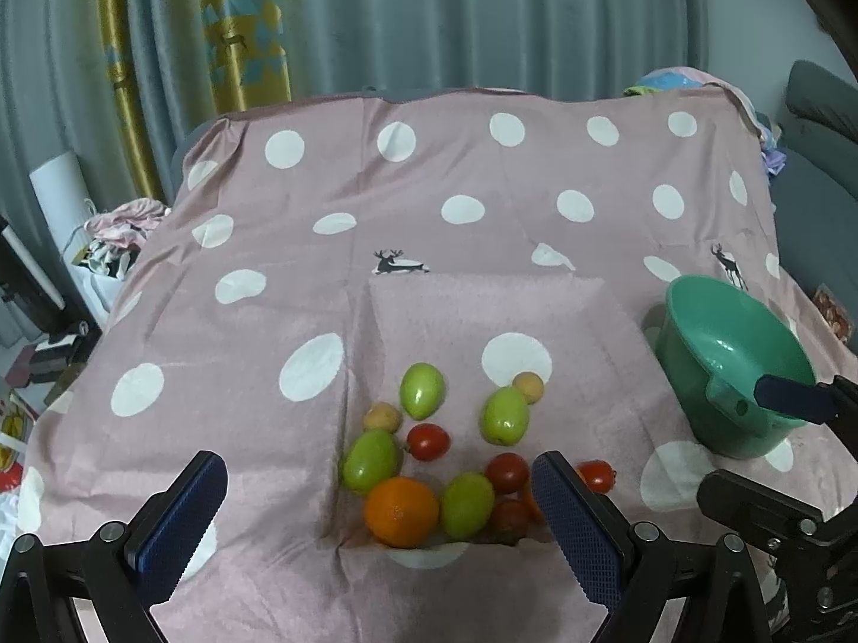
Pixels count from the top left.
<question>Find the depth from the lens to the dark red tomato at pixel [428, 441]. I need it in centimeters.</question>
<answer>25.0 cm</answer>
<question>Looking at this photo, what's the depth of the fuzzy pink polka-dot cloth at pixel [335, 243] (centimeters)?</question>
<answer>50.4 cm</answer>
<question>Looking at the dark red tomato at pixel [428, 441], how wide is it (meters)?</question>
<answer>0.031 m</answer>
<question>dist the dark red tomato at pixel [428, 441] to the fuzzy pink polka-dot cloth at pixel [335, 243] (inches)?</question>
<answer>13.6 in</answer>
